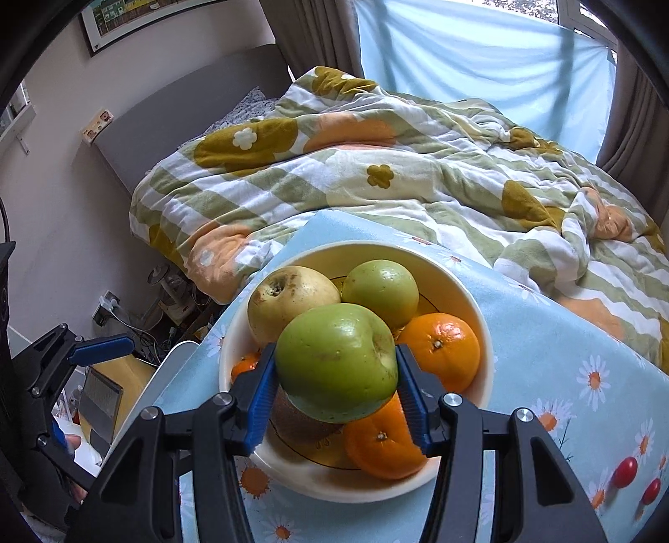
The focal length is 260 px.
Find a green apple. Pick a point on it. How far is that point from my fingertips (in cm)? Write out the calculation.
Where the fingertips would meet: at (337, 356), depth ≈ 12.9 cm
Green apple: at (335, 359), depth ≈ 8.6 cm
Ahead = object depth − fingertip depth = 8.6 − 12.9 = -4.3 cm
Right of the fingertips ≈ -0.1 cm
Down from the fingertips ≈ -1.1 cm
Total distance = √(ahead² + right² + down²) = √((-4.3)² + (-0.1)² + (-1.1)²) = 4.4 cm
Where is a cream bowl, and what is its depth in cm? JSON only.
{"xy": [319, 470], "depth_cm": 14.3}
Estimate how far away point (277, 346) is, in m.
0.10
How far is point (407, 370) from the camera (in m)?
0.10
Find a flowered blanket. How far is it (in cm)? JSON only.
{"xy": [458, 178], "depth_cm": 51.4}
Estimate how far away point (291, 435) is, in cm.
14.3
